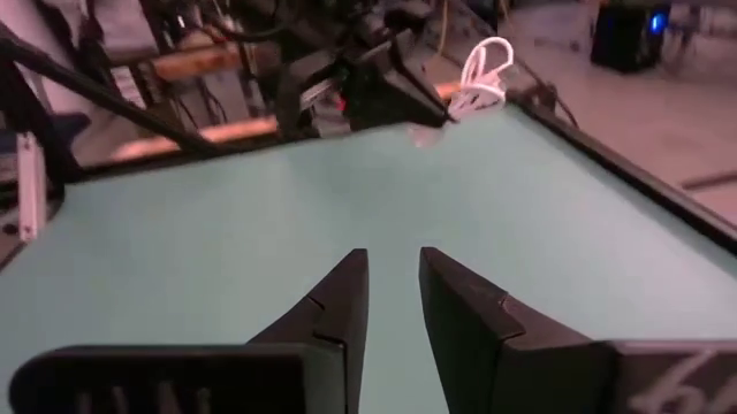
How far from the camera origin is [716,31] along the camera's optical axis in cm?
277.3

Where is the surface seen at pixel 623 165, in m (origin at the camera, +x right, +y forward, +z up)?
(0.289, 0.417, 0.046)

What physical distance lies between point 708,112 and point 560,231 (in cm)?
274.3

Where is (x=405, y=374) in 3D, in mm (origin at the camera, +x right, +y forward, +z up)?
(28, 265, -119)

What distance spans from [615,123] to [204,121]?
2.35 m

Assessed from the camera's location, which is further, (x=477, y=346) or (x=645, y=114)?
(x=645, y=114)

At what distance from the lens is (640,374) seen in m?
0.04

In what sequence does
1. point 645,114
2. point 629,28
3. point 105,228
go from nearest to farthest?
point 105,228
point 645,114
point 629,28

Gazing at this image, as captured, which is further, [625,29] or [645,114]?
[625,29]

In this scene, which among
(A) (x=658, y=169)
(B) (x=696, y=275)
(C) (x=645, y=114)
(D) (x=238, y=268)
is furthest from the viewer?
(C) (x=645, y=114)

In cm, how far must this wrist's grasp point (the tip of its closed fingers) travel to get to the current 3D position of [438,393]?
18.1

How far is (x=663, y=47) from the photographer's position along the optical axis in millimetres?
2947

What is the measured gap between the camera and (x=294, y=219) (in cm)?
44.0

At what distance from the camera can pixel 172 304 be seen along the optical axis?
13.92 inches

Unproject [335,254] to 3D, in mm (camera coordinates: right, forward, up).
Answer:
(-30, 378, -48)

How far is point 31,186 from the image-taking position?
1.665 feet

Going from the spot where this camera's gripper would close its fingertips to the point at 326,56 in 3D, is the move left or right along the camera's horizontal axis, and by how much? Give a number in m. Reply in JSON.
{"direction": "left", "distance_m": 0.039}

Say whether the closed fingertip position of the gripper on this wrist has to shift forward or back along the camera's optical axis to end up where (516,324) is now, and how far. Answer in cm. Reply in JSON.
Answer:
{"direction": "back", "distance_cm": 4.5}

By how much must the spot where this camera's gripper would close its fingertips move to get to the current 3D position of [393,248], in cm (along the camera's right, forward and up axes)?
(1.7, 26.5, -2.4)

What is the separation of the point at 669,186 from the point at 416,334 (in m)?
0.30

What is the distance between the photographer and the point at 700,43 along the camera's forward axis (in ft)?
9.40

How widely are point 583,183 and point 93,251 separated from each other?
0.57m

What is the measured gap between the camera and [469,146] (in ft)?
1.72

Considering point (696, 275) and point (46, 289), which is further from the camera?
point (46, 289)

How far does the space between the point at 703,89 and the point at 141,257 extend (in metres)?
3.38

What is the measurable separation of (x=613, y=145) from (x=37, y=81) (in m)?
2.43

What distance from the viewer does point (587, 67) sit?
314.0 cm
